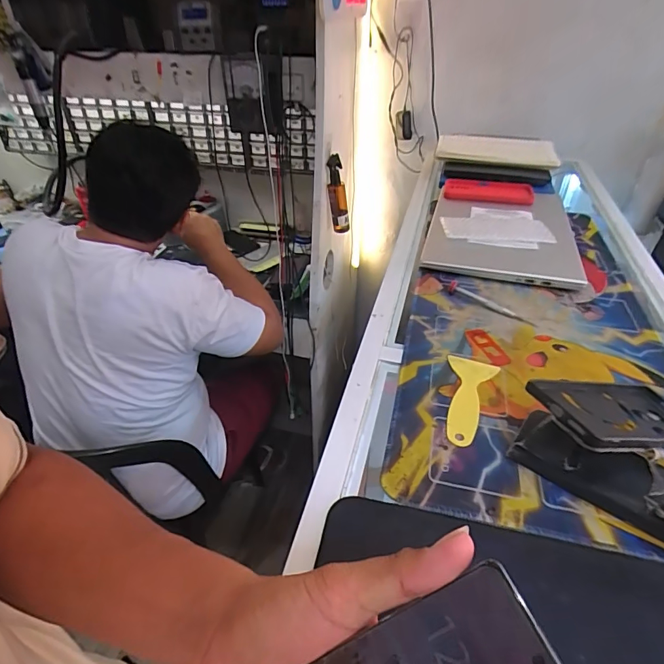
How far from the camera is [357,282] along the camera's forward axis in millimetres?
1514

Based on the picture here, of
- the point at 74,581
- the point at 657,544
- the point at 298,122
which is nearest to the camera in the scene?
the point at 74,581

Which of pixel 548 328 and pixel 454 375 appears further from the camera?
pixel 548 328

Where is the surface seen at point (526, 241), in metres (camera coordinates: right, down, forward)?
(0.304, -0.142, 0.674)

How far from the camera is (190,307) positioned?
30.96 inches

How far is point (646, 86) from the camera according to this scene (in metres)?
1.025

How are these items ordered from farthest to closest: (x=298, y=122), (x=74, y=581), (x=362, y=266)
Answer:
(x=362, y=266) > (x=298, y=122) > (x=74, y=581)

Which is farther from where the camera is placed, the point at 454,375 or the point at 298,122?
the point at 298,122

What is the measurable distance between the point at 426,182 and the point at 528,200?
0.811 feet

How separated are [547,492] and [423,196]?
729 mm

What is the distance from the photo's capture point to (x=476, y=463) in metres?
0.384

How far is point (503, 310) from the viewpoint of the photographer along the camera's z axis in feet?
1.856

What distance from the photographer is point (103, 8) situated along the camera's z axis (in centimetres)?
76.9

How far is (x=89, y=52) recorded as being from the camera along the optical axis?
2.750 ft

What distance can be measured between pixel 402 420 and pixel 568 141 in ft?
3.501

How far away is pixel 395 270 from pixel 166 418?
0.555 m

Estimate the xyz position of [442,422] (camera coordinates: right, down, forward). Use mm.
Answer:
(108, 89, 420)

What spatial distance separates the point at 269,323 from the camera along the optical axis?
1.001 metres

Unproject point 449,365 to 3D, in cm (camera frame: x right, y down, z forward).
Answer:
(13.2, 3.7, 48.4)

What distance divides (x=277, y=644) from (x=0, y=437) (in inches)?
8.74

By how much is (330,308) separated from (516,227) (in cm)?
56.5

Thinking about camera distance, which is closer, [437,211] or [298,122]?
[437,211]

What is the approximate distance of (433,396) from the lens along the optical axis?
446mm
